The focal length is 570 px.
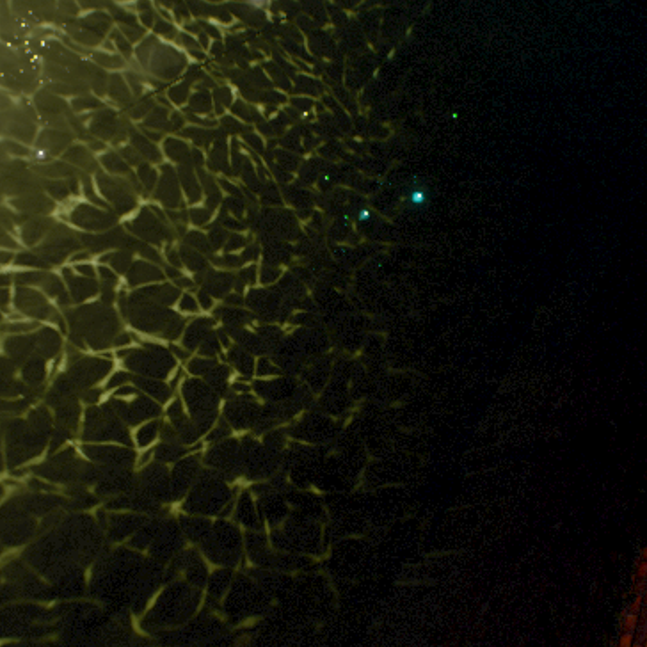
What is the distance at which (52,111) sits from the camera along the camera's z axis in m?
8.23

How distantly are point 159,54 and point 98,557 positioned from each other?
26.8 feet

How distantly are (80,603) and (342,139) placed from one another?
9.67 m

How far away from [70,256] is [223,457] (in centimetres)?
357

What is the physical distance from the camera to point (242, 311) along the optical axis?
29.5ft

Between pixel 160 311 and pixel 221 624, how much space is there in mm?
4355

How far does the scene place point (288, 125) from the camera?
11341 mm

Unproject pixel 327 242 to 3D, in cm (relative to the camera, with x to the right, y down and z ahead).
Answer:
(-1, -141, 1052)

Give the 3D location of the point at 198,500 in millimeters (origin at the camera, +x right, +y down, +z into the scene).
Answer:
(-1679, 2340, 7164)

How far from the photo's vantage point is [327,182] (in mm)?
11286

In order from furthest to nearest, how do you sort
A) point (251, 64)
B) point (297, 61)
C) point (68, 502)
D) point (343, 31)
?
1. point (343, 31)
2. point (297, 61)
3. point (251, 64)
4. point (68, 502)

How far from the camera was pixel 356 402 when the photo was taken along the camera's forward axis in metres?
9.00

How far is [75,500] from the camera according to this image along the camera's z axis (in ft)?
20.8

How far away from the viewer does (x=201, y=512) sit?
7.01 m

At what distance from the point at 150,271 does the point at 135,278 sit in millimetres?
269

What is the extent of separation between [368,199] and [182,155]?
3922 millimetres

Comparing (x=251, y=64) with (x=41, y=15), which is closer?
(x=41, y=15)

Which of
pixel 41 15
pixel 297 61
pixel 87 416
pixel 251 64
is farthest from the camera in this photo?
pixel 297 61

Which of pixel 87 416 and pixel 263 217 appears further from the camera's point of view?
pixel 263 217

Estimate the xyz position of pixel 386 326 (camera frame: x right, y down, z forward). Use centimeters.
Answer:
(100, 8, 1011)

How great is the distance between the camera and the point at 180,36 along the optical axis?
10258 mm

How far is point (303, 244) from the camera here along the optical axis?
32.9 ft

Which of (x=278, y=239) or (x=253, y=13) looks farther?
(x=253, y=13)
